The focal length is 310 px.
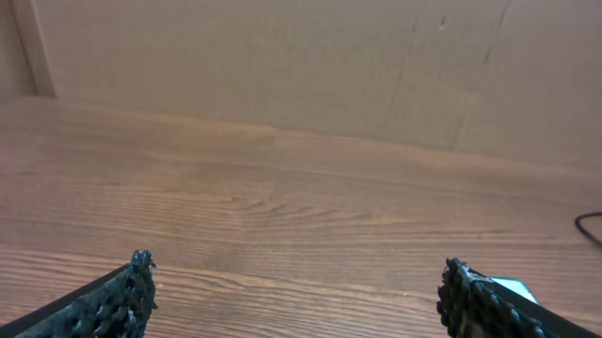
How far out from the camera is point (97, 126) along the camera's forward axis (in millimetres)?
529

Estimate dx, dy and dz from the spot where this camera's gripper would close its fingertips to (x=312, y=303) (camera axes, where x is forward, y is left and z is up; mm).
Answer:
(183, -11, -89)

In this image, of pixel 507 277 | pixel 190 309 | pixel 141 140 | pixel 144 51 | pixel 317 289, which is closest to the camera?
pixel 190 309

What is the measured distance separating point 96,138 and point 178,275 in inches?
13.18

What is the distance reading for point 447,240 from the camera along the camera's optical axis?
0.379m

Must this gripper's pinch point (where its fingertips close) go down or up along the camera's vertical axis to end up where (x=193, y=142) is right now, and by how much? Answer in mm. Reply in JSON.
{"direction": "up", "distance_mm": 80}

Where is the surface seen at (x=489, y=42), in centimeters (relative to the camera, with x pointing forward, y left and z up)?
(53.6, -33.3, 22.5)

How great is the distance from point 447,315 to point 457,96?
58.0 centimetres

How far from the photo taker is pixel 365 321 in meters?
0.269

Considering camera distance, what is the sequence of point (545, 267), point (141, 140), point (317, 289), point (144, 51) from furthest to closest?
point (144, 51)
point (141, 140)
point (545, 267)
point (317, 289)

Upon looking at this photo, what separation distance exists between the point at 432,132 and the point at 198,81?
475 millimetres

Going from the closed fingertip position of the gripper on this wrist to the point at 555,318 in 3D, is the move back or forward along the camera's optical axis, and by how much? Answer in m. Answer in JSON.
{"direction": "back", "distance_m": 0.033}

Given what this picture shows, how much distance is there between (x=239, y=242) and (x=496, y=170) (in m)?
0.501

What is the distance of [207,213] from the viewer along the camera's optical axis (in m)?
0.368

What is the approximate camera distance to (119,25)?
1.777ft

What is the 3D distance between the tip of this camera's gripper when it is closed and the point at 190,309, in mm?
207

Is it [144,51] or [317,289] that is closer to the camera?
[317,289]

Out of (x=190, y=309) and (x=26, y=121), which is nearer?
(x=190, y=309)

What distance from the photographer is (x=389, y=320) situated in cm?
27.3

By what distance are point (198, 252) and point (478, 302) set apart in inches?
11.18

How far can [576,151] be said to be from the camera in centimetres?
62.9

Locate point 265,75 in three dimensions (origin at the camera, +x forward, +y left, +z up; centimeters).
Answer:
(57.6, 6.8, 17.7)

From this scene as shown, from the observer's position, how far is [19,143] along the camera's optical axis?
0.454m

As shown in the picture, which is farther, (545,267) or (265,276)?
(545,267)

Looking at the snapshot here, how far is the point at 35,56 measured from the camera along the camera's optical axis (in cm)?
58.3

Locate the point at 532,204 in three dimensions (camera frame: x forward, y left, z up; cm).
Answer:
(47.9, -36.6, -5.5)

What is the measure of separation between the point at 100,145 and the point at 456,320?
1.761ft
